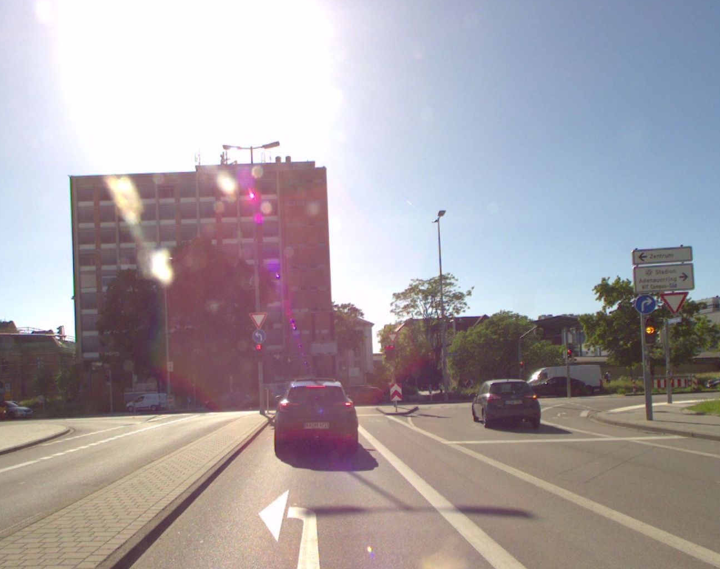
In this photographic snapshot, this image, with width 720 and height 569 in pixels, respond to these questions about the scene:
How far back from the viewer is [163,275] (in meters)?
67.6

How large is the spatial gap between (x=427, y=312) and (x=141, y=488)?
73.7 metres

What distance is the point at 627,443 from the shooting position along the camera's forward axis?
12.4m

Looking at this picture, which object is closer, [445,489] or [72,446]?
[445,489]

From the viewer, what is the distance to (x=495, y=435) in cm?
1447

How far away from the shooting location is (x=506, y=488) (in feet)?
23.9

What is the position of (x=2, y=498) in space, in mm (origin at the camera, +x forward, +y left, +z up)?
(6902, 5175, -2991)

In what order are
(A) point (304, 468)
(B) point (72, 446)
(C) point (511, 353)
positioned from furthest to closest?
(C) point (511, 353), (B) point (72, 446), (A) point (304, 468)

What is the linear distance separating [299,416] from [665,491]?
627 centimetres

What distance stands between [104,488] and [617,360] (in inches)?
2322

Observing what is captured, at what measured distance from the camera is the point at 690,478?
8.12 meters

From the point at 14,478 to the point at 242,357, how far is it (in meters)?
53.8

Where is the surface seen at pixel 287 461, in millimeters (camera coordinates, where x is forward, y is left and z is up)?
(9818, 1420, -3323)

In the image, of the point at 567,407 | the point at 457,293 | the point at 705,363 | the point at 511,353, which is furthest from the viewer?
the point at 457,293

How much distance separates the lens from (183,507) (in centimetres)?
586

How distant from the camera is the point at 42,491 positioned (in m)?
7.36

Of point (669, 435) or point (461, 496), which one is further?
point (669, 435)

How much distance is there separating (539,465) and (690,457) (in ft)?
10.0

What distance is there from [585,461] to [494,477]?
8.43 feet

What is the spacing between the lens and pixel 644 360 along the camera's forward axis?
55.8m

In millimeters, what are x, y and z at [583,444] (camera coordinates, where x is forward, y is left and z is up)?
(12419, -5039, -3629)

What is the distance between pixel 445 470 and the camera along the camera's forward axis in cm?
889
